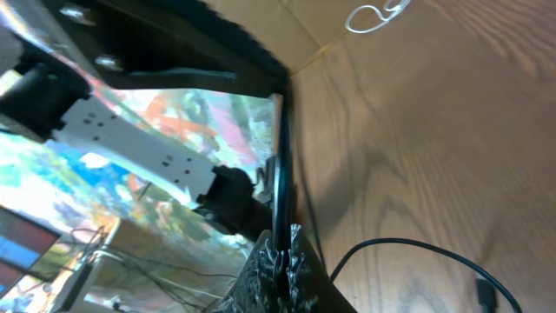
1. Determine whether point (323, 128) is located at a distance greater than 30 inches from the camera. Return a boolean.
False
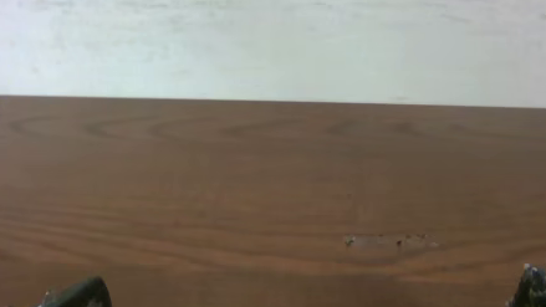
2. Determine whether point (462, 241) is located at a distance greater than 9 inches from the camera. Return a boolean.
True
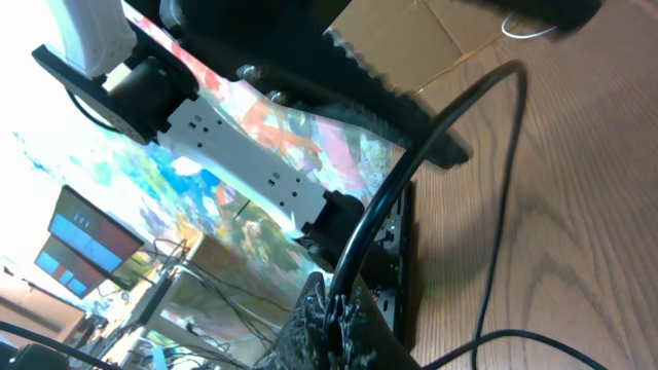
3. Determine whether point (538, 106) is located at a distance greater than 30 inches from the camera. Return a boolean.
False
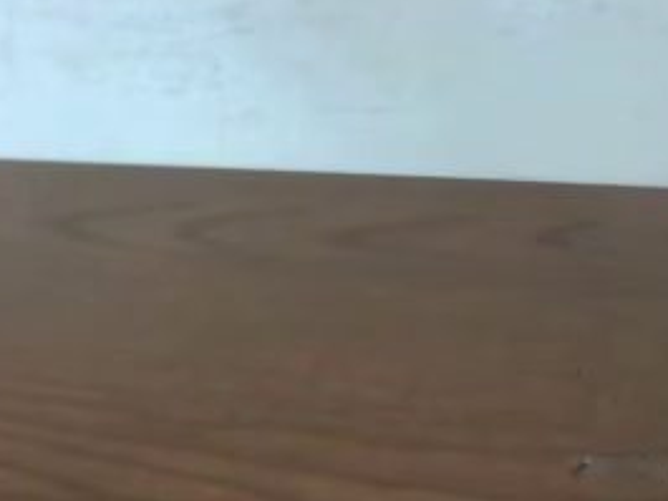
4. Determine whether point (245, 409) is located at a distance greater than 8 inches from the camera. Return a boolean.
True
